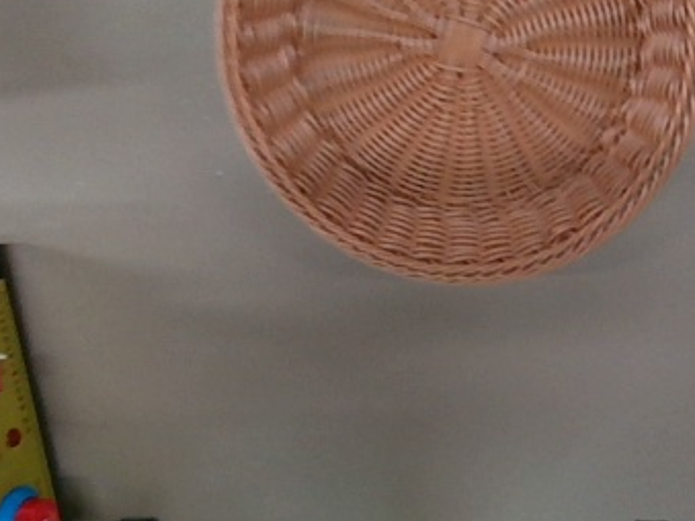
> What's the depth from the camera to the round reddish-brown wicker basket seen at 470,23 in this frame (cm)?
Its depth is about 49.9 centimetres.
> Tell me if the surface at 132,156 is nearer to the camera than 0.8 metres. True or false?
True
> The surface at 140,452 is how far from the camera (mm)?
The surface at 140,452 sits about 673 millimetres away.
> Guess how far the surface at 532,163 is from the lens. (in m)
That's 0.519 metres.
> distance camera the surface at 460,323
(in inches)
About 22.9 inches.
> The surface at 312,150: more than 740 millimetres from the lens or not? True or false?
False
